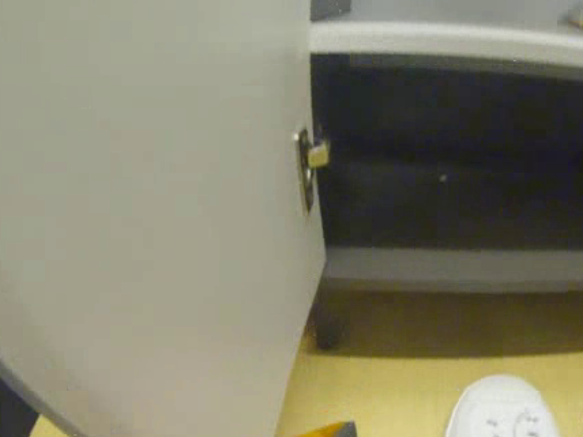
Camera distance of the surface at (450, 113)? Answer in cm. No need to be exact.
49cm

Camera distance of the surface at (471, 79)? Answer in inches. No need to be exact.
18in

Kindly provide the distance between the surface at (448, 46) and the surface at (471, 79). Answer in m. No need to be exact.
0.25m

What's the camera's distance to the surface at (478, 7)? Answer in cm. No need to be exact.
41cm

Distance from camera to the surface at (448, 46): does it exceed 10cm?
Yes

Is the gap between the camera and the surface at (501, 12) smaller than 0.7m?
Yes

